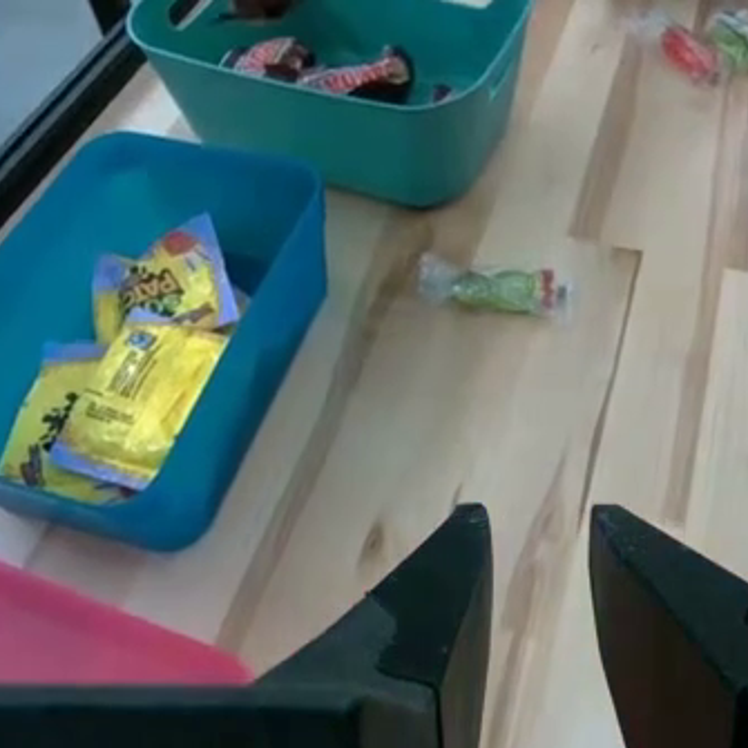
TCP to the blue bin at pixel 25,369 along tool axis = 22.7 cm
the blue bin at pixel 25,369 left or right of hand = left
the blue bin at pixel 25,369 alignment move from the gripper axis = left 22.3 cm, then down 4.3 cm
